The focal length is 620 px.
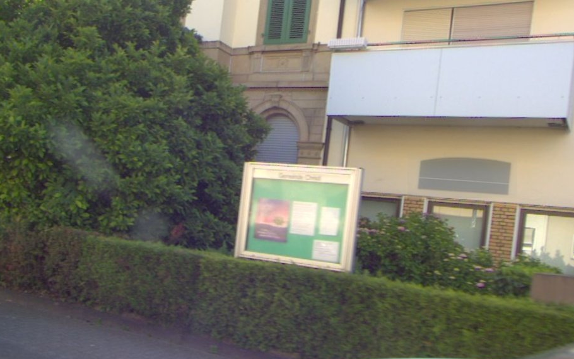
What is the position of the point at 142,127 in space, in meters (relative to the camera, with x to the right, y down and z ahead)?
(-1.92, -0.66, 8.13)

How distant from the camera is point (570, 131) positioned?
12.1 m

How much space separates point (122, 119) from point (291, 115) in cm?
723

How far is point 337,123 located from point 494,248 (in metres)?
4.17

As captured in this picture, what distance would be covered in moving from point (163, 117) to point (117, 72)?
35.7 inches

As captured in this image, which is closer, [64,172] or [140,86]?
[64,172]

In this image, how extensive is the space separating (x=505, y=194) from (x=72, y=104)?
27.8 feet

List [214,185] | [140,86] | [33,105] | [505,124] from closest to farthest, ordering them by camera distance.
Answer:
[33,105] < [140,86] < [214,185] < [505,124]

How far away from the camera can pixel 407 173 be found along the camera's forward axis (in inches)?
526

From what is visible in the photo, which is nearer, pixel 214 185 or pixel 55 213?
pixel 55 213

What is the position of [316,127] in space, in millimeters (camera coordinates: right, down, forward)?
(640, -1107, 14327)

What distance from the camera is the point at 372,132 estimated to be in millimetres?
13838

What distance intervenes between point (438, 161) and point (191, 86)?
5.94 metres

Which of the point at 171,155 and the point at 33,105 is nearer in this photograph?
the point at 33,105

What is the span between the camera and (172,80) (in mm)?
8842

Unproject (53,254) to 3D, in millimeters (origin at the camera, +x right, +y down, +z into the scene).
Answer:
(-2947, 901, 7564)

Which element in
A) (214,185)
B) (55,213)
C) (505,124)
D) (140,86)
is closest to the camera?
(55,213)

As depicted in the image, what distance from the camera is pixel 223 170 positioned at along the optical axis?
9.63 meters

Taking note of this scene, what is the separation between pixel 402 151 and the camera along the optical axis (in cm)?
1345

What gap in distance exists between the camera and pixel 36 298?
7711 millimetres

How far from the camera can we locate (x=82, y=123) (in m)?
7.92

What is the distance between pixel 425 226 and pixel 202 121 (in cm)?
412

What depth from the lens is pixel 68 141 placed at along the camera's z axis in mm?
7757
